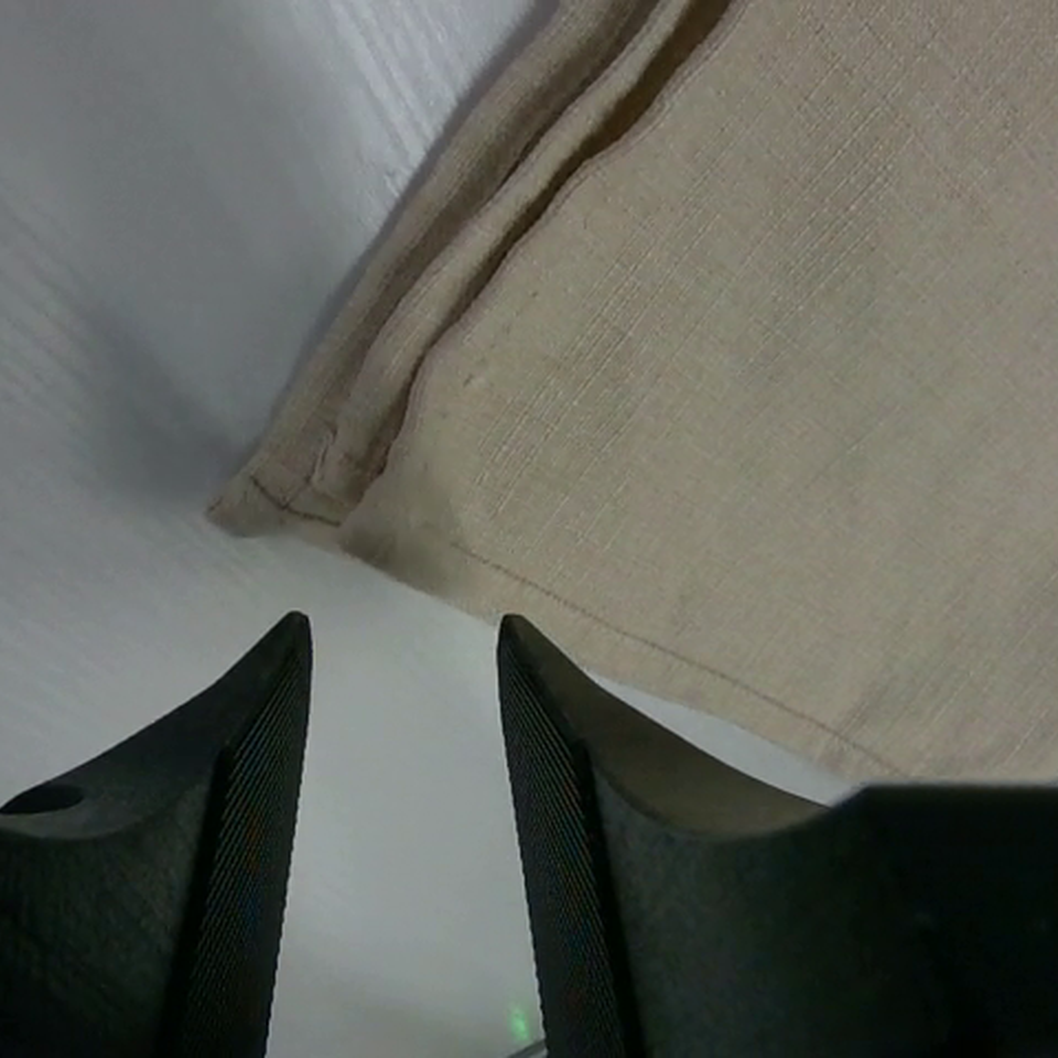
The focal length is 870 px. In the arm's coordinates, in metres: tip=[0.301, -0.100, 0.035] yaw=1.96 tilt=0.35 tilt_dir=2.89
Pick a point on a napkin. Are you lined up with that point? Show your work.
Napkin: pixel (748, 375)
Spot straight below the gripper: (378, 565)
Gap right in the picture ≈ 0.069 m
Gap up in the picture ≈ 0.036 m
Picture right, in the arm's axes = (cos(yaw), sin(yaw)) = (cos(1.96), sin(1.96)) = (-0.379, 0.925)
Picture up, in the arm's axes = (-sin(yaw), cos(yaw)) = (-0.925, -0.379)
Move = gap right × picture right + gap up × picture up = 0.069 × (-0.379, 0.925) + 0.036 × (-0.925, -0.379) = (-0.059, 0.050) m
New position = tip + move = (0.301, -0.100) + (-0.059, 0.050) = (0.242, -0.050) m
Distance to move = √((-0.059)² + 0.050²) = 0.077 m
Lined up (within 0.02 m)? 0.077 ≥ 0.02, so no
